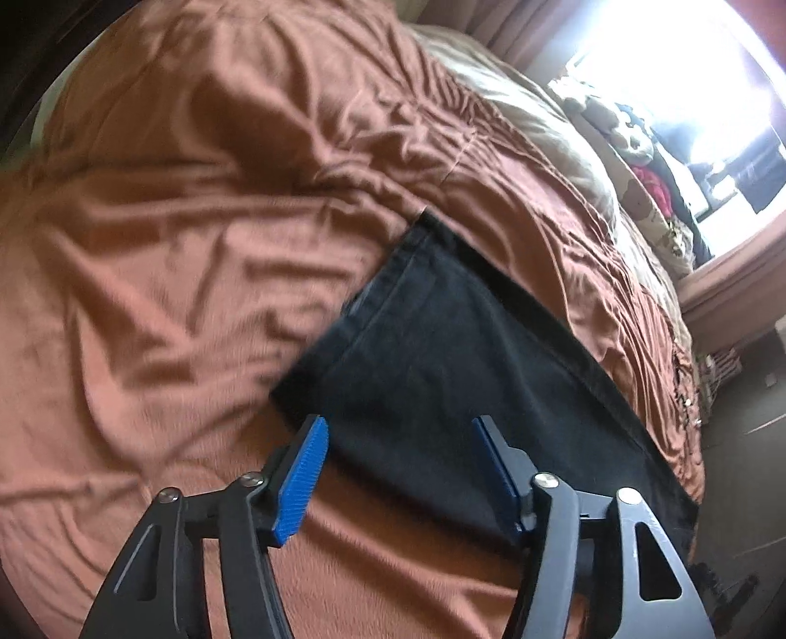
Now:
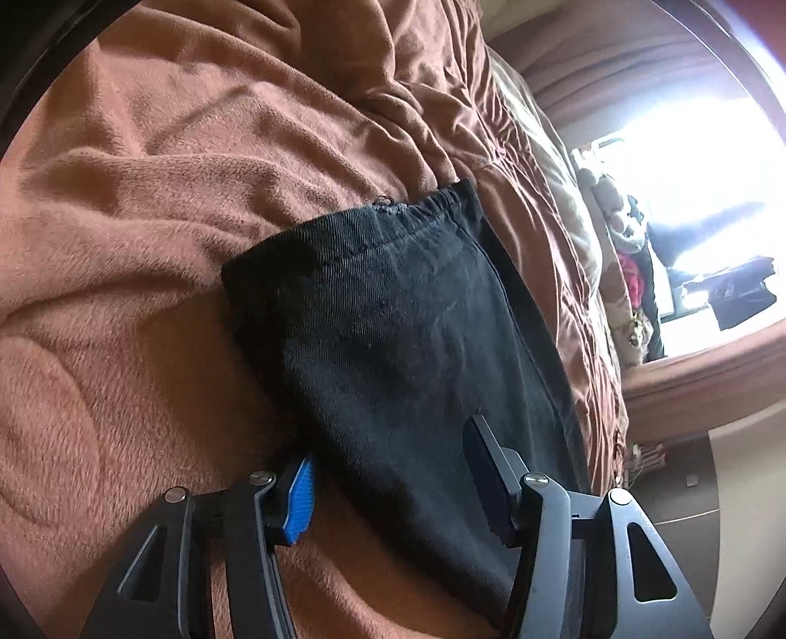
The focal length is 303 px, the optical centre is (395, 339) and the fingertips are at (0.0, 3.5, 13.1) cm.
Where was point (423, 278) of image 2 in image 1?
[392, 345]
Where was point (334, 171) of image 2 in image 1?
[314, 274]
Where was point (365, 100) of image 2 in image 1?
[315, 185]
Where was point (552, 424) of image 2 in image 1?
[572, 386]
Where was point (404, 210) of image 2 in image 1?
[368, 292]
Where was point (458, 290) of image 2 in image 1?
[429, 332]
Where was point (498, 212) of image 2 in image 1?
[473, 214]
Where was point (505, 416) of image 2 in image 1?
[504, 408]
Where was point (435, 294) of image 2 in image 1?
[407, 349]
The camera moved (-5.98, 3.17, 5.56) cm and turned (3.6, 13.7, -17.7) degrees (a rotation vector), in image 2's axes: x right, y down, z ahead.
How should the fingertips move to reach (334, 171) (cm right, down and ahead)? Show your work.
Same point in image 1: (314, 274)
Lens distortion: too large to triangulate
Depth ≈ 14.1 cm
Right of the camera ≈ -3.2 cm
Down from the camera ≈ -8.9 cm
Offset = (right, down, depth) - fingertips = (-3.2, -8.9, 14.1) - (0.0, 3.5, 13.1) = (-3.2, -12.4, 1.0) cm
Between the fingers? no
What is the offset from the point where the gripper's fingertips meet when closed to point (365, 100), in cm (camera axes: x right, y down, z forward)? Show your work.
Same point in image 1: (315, 185)
Lens distortion: noticeable, but triangulation still works here
With the camera's turn undone = (315, 185) rotated by (-3.6, -13.7, 17.7) degrees = (289, 169)
Shift in x = 289 - 365 = -76 px
Pixels from centre = 289 - 395 = -106 px
Depth = (focal length · move right - pixels from centre · move ahead) / shift = (303 · (-5.98) - (-106) · 5.56) / (-76) = (-1811.94 - (-589.36)) / (-76) = -1222.58 / (-76) = 16.1 cm
Right of the camera ≈ -2.1 cm
Down from the camera ≈ -16.7 cm
Offset = (right, down, depth) - fingertips = (-2.1, -16.7, 16.1) - (0.0, 3.5, 13.1) = (-2.1, -20.2, 3.0) cm
Between the fingers? no
